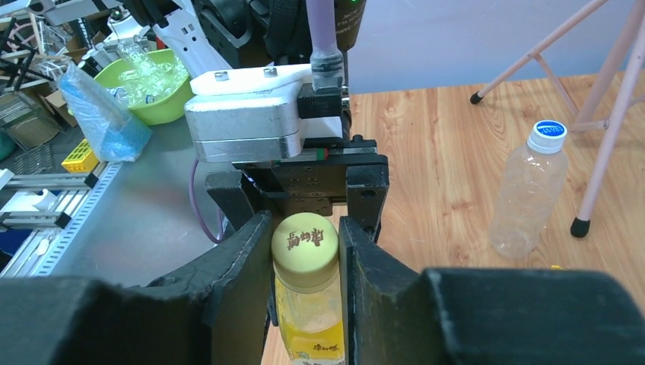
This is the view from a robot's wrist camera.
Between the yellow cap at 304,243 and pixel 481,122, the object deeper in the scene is pixel 481,122.
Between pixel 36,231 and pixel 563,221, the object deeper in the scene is pixel 36,231.
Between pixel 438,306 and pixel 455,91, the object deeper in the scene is pixel 455,91.
